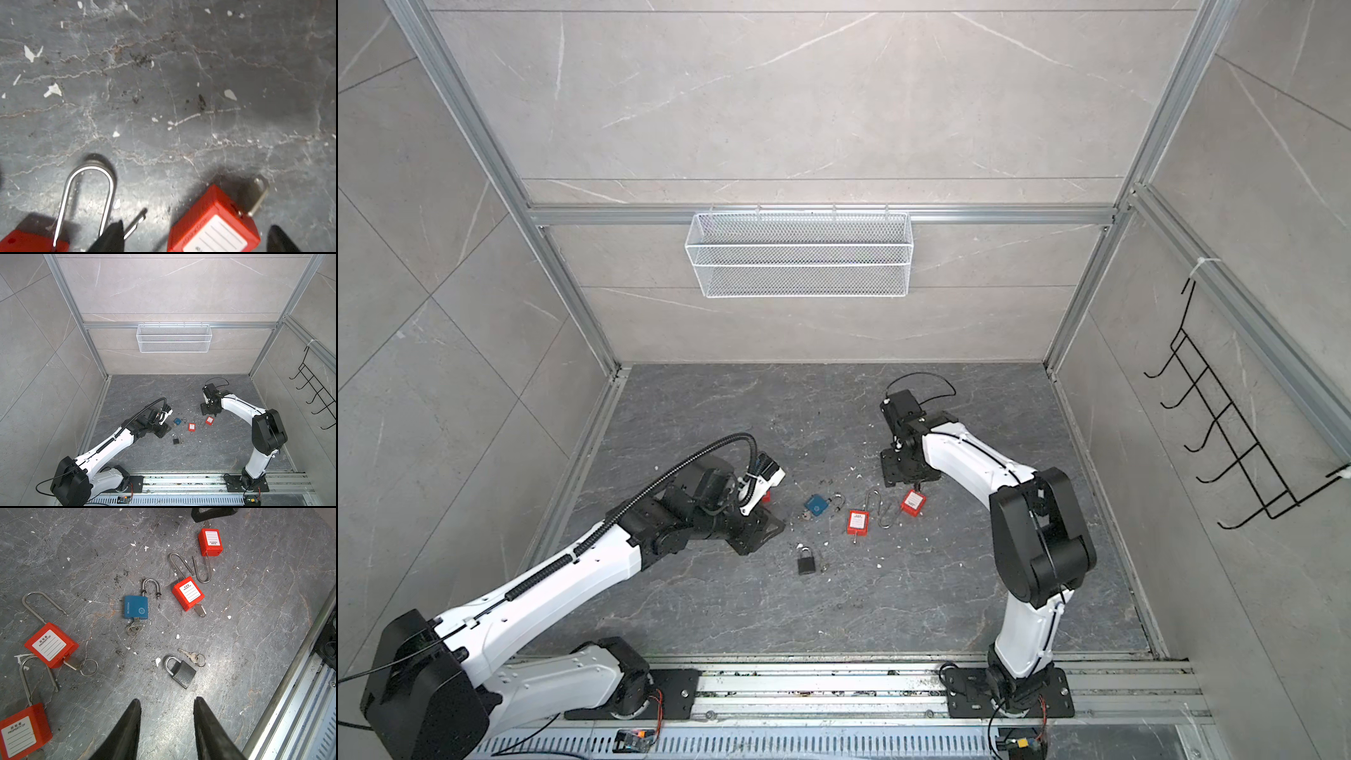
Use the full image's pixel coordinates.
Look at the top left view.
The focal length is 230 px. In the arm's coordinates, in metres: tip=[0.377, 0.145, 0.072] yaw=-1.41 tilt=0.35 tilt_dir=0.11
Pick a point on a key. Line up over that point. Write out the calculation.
Key: at (257, 195)
Where the gripper would land: (191, 170)
Offset right in the picture: about 0.042 m
Offset up in the picture: about -0.012 m
Picture right, in the arm's axes = (cos(yaw), sin(yaw)) = (cos(-1.41), sin(-1.41)) = (0.160, -0.987)
Picture up, in the arm's axes = (-sin(yaw), cos(yaw)) = (0.987, 0.160)
Move = offset right * picture right + offset up * picture up = 0.042 * (0.160, -0.987) + (-0.012) * (0.987, 0.160) = (-0.005, -0.043) m
Goal = tip + move = (0.377, 0.145) + (-0.005, -0.043) = (0.372, 0.102) m
Distance to move = sqrt((-0.005)^2 + (-0.043)^2) = 0.043 m
Lined up before the move (within 0.02 m)? 0.043 >= 0.02, so no
